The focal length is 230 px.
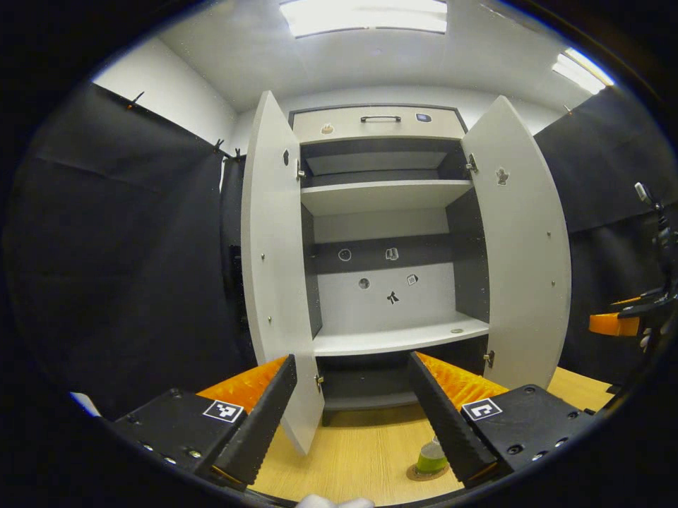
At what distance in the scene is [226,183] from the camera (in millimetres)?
1130

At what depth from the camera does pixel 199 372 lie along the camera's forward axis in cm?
71.9

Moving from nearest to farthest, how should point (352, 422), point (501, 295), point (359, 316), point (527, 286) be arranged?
point (527, 286), point (501, 295), point (352, 422), point (359, 316)

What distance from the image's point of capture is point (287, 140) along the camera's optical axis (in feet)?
1.385

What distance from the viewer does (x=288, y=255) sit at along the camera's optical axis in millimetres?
401

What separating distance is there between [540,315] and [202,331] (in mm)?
1158

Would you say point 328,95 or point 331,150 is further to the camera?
point 328,95

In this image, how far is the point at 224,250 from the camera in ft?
3.556

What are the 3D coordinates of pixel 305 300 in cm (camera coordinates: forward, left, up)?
(47.8, 7.4, -11.4)

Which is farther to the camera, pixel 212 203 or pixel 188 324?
pixel 212 203

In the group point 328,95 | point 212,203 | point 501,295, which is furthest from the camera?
point 328,95

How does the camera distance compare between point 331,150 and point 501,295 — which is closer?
point 501,295

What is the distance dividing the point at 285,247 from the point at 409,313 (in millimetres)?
546

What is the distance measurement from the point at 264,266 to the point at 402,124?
1.804 ft

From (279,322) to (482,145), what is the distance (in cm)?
61.8

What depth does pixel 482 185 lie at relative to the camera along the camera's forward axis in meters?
0.463

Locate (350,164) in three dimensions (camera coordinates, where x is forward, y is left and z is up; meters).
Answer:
(0.692, -0.035, 0.338)

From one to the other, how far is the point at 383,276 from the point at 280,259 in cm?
46.7

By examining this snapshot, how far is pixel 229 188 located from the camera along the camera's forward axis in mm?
1132

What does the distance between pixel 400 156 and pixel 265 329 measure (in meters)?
0.662

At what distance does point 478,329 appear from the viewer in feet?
1.550

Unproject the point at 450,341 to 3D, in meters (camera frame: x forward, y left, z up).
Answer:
(0.476, -0.278, -0.248)

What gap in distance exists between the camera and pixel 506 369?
351 millimetres
